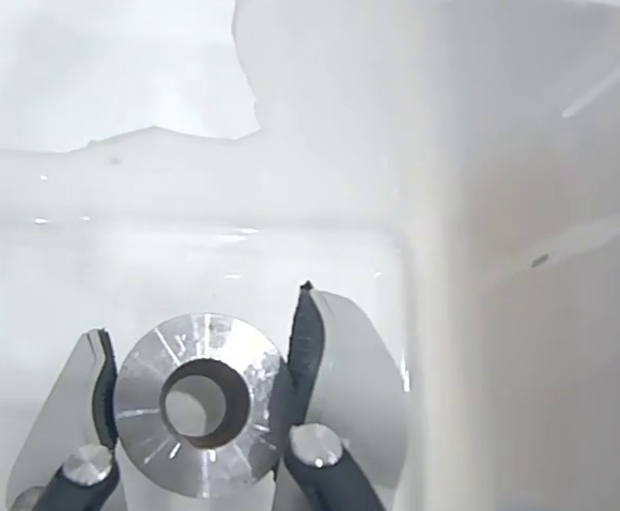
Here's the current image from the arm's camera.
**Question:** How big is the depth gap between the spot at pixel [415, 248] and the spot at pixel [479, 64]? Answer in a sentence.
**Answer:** In this image, the spot at pixel [415, 248] is behind the spot at pixel [479, 64] by roughly 65 mm.

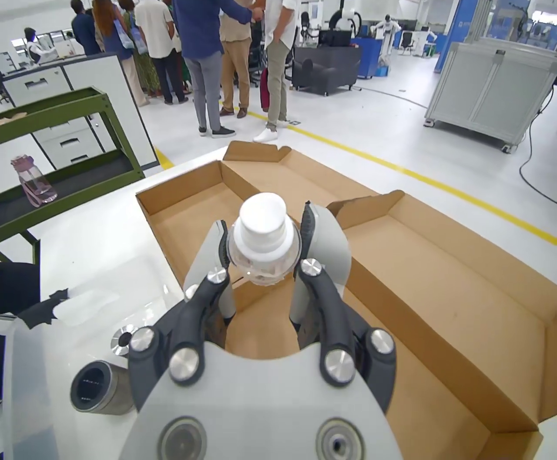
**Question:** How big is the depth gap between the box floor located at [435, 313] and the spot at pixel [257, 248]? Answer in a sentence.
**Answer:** In this image, the box floor located at [435, 313] is behind the spot at pixel [257, 248] by roughly 151 mm.

